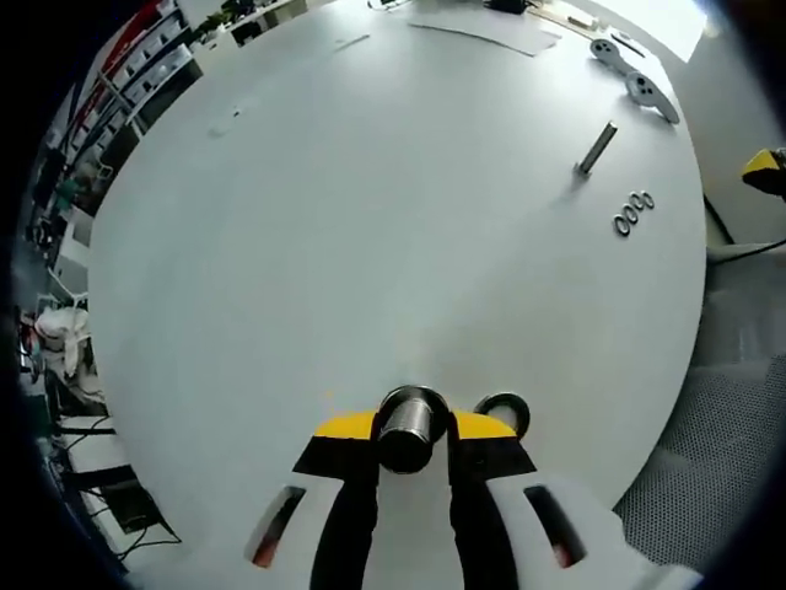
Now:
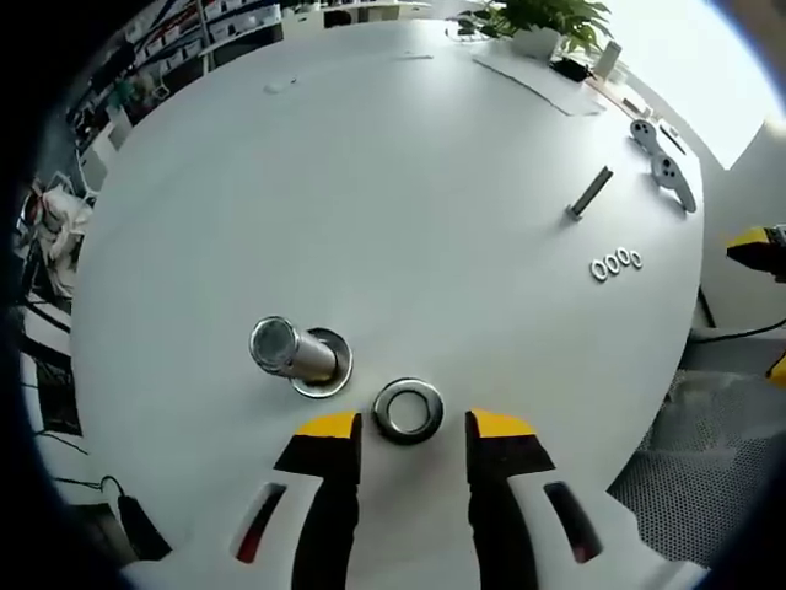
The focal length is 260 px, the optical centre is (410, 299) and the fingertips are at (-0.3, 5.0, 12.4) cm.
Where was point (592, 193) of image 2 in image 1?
[599, 148]
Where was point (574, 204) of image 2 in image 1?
[581, 162]
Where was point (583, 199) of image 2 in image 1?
[591, 155]
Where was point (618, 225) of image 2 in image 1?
[621, 166]
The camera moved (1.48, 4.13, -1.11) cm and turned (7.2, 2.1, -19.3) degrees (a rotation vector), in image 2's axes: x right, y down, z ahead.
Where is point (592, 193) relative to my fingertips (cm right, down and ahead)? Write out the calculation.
Same point in image 1: (599, 148)
Lens distortion: large, but it has little effect on this depth
With the camera's turn undone = (599, 148) rotated by (-7.2, -2.1, 19.3) degrees = (608, 254)
Parallax in y = 254 − 193 = 61 px
Pixels from centre = 254 − 299 = -45 px
Depth = (focal length × move down − pixels from centre × move ahead) / parallax = (260 × 4.13 − (-45) × (-1.11)) / 61 = (1073.8 − 49.95) / 61 = 1023.85 / 61 = 16.8 cm
Right of the camera ≈ 15.5 cm
Down from the camera ≈ -9.0 cm
Offset = (right, down, depth) − fingertips = (15.5, -9.0, 16.8) − (-0.3, 5.0, 12.4) = (15.8, -14.0, 4.4) cm
If I closed now, would that point be between the fingertips? no
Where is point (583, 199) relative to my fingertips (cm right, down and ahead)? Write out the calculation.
Same point in image 1: (591, 155)
Lens distortion: large, but it has little effect on this depth
With the camera's turn undone = (591, 155) rotated by (-7.2, -2.1, 19.3) degrees = (599, 258)
Parallax in y = 258 − 199 = 59 px
Pixels from centre = 258 − 299 = -41 px
Depth = (focal length × move down − pixels from centre × move ahead) / parallax = (260 × 4.13 − (-41) × (-1.11)) / 59 = (1073.8 − 45.51) / 59 = 1028.29 / 59 = 17.4 cm
Right of the camera ≈ 14.8 cm
Down from the camera ≈ -8.4 cm
Offset = (right, down, depth) − fingertips = (14.8, -8.4, 17.4) − (-0.3, 5.0, 12.4) = (15.1, -13.4, 5.0) cm
If I closed now, would that point be between the fingertips? no
